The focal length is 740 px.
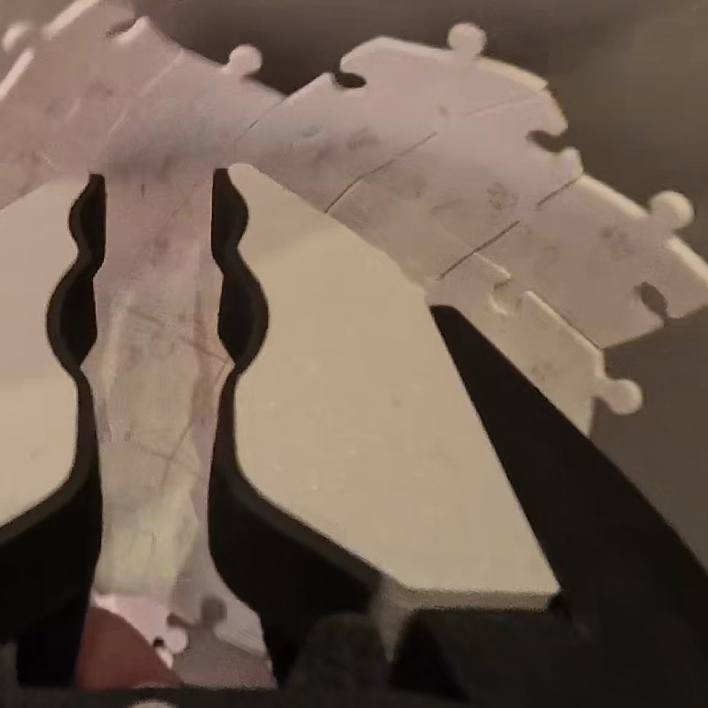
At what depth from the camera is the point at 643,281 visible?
0.134 meters

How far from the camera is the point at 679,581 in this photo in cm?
7.6

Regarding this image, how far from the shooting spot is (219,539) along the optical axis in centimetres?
7.7

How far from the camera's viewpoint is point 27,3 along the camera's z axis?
0.139m

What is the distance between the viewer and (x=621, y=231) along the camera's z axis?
0.425ft

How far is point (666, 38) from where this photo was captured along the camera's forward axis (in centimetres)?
16.0
